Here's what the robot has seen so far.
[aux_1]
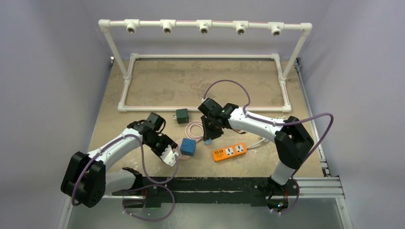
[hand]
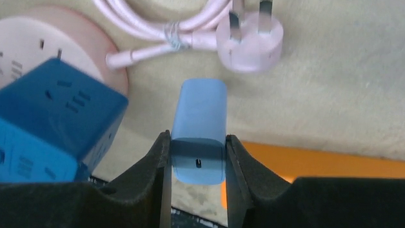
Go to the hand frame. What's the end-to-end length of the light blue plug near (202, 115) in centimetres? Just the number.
5.9
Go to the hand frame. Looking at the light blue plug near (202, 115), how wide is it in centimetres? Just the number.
2.6
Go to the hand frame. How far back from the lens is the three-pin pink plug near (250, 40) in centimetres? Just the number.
15.0
